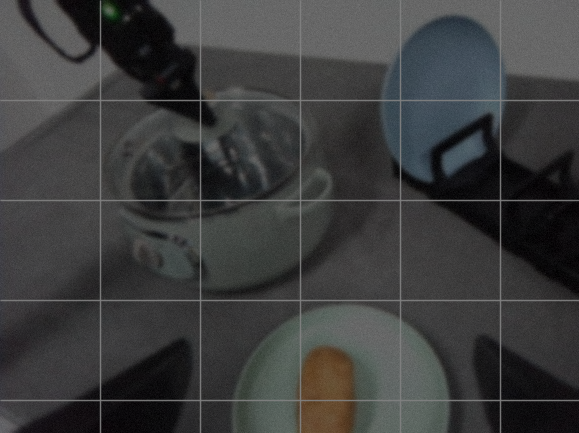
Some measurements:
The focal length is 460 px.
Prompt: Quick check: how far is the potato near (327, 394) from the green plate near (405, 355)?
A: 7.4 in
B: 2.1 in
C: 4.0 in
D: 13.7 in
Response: C

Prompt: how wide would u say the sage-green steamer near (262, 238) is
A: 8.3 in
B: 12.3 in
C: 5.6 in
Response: A

